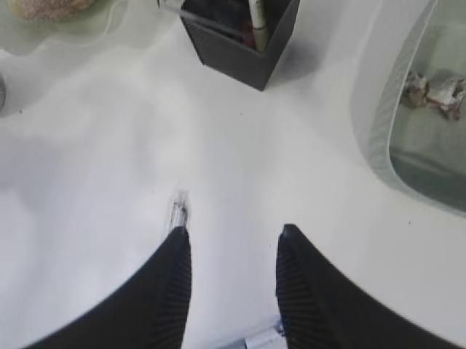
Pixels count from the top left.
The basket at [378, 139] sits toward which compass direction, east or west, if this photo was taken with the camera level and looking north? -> east
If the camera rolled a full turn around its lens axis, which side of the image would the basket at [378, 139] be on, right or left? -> right
